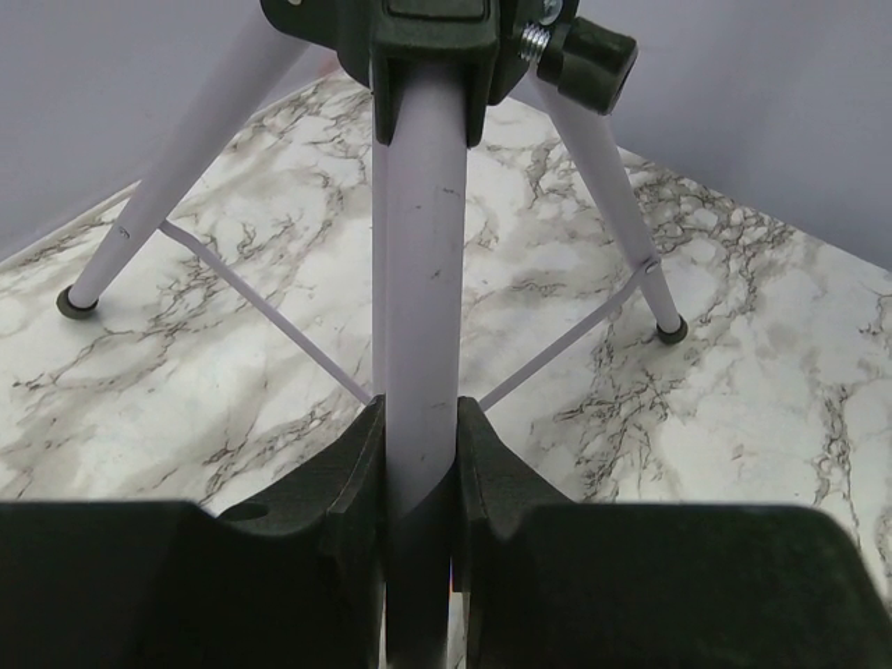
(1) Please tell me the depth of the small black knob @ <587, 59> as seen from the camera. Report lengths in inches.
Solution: Approximately 3.6 inches.
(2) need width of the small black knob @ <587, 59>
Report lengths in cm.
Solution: Just about 1.5 centimetres.
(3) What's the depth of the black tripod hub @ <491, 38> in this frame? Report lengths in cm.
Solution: About 7.9 centimetres from the camera.
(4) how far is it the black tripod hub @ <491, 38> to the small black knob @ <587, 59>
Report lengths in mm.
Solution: About 21 millimetres apart.
